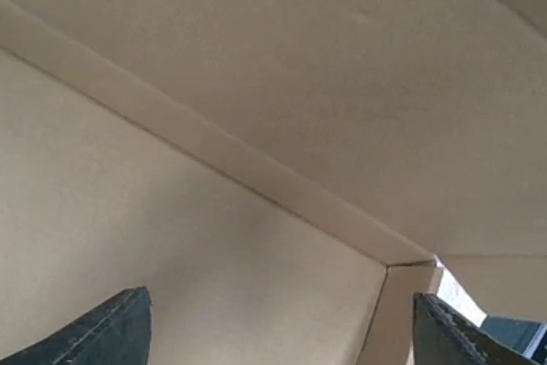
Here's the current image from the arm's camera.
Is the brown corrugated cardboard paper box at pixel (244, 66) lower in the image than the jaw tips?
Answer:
no
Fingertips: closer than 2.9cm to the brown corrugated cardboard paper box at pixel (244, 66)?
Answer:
no
